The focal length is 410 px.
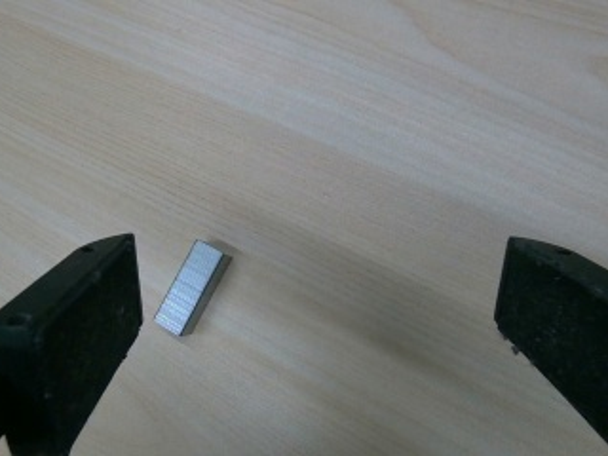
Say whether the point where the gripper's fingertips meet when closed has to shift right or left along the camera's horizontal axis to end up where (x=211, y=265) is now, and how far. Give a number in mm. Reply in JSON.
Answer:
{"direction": "left", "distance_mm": 36}

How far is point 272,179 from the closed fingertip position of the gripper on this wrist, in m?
0.057

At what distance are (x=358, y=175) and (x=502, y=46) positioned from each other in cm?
7.2

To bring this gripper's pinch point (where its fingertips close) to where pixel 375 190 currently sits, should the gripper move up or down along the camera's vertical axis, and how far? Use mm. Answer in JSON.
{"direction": "up", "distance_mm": 20}

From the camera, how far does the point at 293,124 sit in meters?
0.163

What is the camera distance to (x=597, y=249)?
0.459 ft

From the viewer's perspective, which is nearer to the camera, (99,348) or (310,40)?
(99,348)

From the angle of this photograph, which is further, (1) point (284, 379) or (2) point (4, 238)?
(2) point (4, 238)

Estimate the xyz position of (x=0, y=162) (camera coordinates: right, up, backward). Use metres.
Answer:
(-0.141, 0.030, -0.183)

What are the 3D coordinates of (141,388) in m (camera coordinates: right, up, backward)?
(-0.062, -0.062, -0.155)

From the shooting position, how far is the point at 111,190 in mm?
171

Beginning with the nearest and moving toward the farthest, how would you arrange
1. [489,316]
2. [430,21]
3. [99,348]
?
[99,348]
[489,316]
[430,21]

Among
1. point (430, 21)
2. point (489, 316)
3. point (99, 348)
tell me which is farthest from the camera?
point (430, 21)

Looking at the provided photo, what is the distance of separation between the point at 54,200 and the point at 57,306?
0.136 m

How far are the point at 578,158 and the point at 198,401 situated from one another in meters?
0.160

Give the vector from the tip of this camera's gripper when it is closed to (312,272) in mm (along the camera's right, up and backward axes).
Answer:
(0, -10, -40)

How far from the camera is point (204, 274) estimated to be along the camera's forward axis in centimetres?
14.8

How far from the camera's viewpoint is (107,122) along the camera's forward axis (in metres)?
0.177

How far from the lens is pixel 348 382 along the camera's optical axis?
14.4 cm

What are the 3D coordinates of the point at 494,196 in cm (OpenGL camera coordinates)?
(6.6, 1.1, -14.8)

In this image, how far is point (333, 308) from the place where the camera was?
0.149m

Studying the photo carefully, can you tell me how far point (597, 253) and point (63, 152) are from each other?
0.211 m

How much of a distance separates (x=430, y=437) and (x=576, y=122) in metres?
0.119

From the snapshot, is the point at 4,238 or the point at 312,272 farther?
the point at 4,238

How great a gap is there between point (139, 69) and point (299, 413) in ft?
0.516

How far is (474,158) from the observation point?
151 mm

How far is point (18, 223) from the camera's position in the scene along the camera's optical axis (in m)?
0.176
